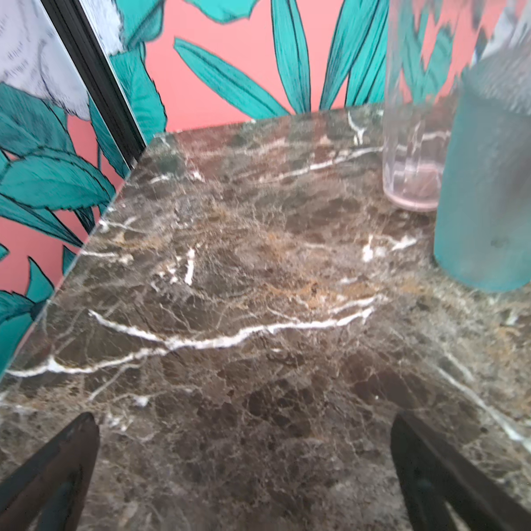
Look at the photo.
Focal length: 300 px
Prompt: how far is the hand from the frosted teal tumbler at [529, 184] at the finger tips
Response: Looks like 0.156 m.

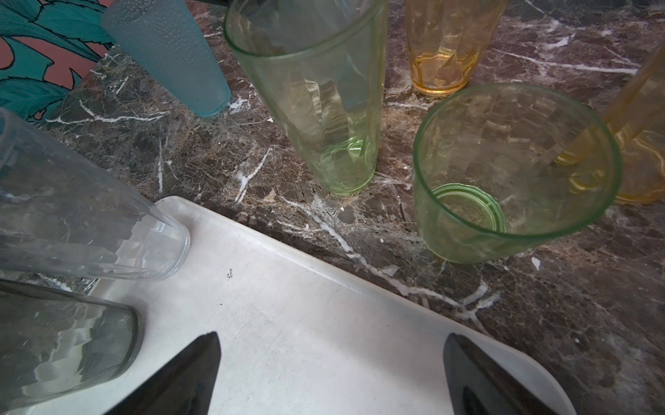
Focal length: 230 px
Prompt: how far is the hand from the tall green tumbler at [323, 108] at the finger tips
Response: Looks like 0.109 m.

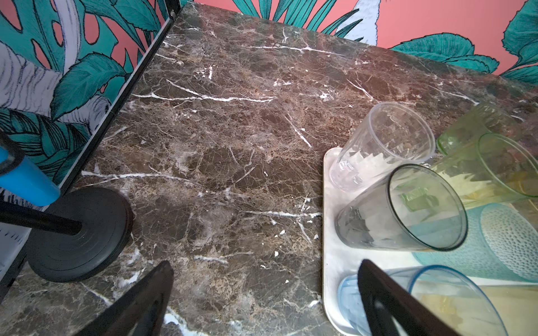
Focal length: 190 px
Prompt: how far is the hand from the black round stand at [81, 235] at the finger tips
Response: Looks like 0.283 m.

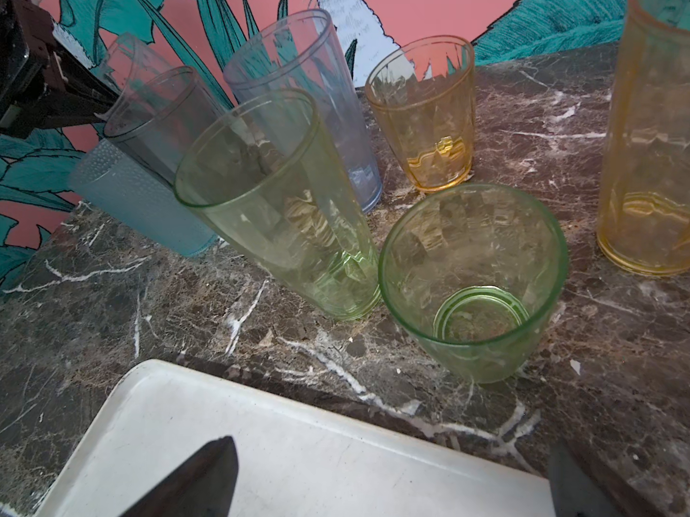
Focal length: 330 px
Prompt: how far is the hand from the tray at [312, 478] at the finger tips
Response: Looks like 0.141 m.

